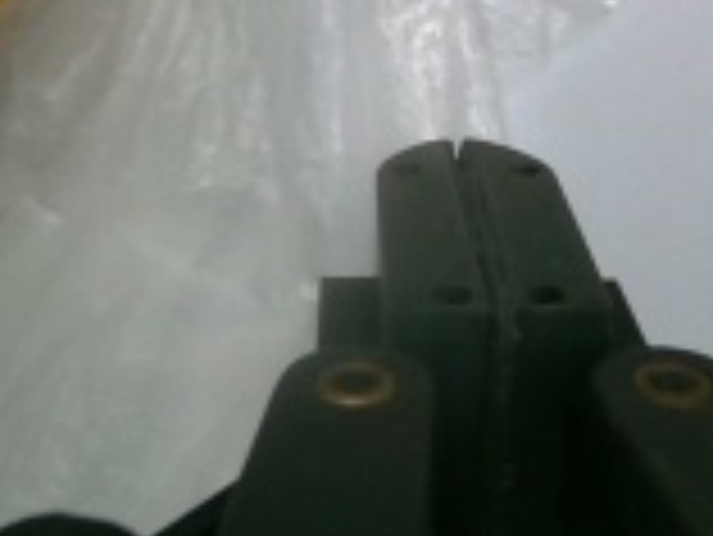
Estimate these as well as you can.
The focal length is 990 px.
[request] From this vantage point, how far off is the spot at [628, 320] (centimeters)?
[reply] 8.2
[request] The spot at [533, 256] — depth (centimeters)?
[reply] 8.4
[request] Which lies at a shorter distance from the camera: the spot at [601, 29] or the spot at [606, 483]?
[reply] spot at [606, 483]
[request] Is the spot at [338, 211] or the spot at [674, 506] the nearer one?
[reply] spot at [674, 506]
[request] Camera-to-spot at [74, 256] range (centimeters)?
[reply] 11.2
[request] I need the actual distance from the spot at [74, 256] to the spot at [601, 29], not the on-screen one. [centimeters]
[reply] 7.2
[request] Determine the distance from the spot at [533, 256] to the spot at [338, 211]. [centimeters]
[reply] 2.6
